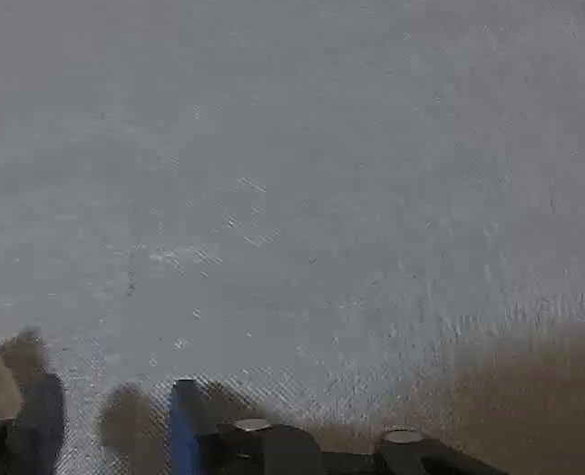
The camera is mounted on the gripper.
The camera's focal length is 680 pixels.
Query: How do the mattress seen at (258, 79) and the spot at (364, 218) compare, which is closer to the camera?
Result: the spot at (364, 218)
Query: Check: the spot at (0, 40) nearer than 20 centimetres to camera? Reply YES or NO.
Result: NO
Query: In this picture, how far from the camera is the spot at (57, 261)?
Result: 19.3 centimetres
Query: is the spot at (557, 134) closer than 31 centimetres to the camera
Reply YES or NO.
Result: YES
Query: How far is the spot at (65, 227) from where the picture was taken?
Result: 19.9 centimetres
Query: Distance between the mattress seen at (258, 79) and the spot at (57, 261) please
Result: 8.6 centimetres
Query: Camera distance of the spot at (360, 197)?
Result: 18.1 centimetres
